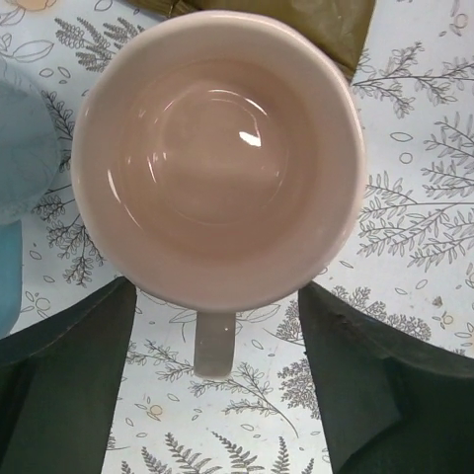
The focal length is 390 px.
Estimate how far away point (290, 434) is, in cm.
24.6
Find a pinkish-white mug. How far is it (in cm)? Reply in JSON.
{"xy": [300, 202], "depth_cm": 15.3}
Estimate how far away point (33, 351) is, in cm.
7.9
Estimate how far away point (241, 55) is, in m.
0.118
